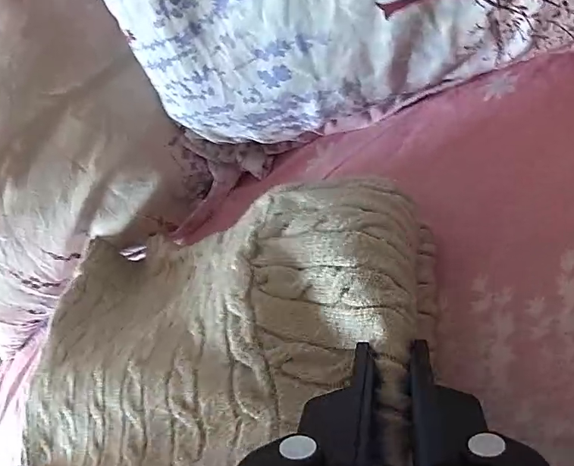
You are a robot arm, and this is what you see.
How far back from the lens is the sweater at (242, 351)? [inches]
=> That's 5.5 inches.
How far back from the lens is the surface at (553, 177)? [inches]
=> That's 5.7 inches.
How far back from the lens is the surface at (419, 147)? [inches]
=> That's 7.9 inches.
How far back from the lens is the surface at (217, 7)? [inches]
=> That's 7.1 inches.
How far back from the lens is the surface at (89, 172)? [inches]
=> That's 10.9 inches.
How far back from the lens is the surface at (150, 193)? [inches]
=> That's 11.3 inches.
